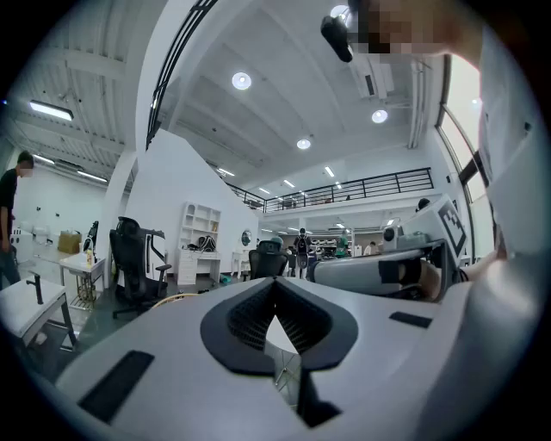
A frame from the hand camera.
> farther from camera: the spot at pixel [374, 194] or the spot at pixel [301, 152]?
That's the spot at pixel [301, 152].
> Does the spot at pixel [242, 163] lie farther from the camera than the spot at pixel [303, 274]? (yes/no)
yes
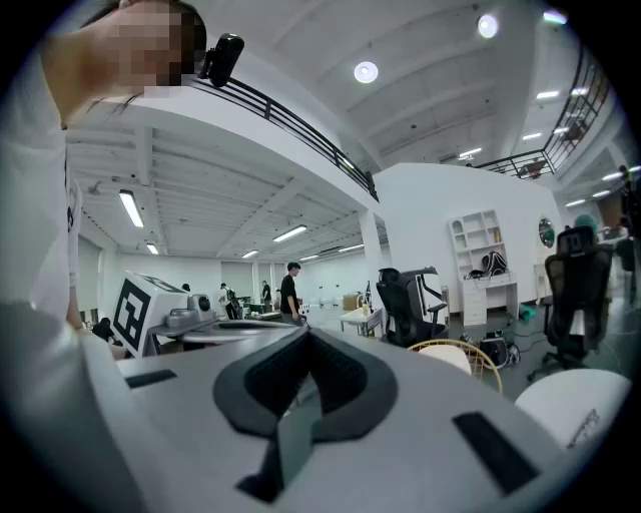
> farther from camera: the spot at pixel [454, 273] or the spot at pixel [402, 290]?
That's the spot at pixel [454, 273].
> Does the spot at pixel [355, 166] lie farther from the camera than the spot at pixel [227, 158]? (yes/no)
yes
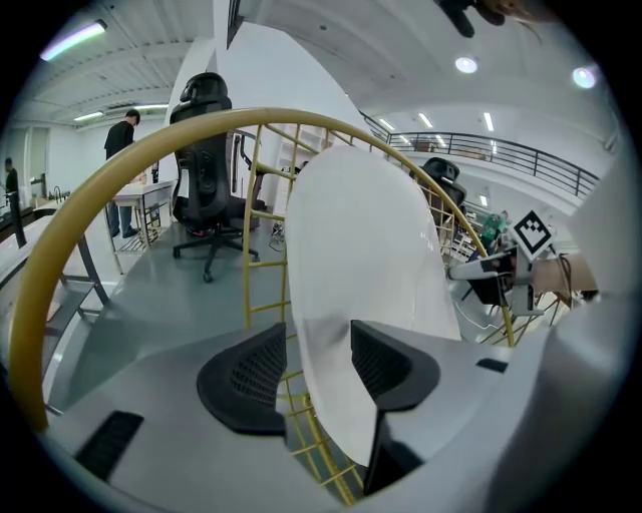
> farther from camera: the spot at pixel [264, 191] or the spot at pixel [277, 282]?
That's the spot at pixel [264, 191].
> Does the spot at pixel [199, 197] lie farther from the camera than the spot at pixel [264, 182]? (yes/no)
no
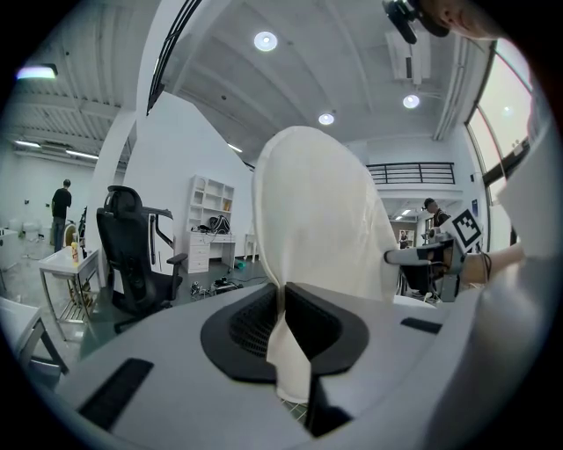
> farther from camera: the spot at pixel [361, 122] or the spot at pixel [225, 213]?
That's the spot at pixel [361, 122].
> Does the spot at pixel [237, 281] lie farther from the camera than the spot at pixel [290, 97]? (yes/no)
no
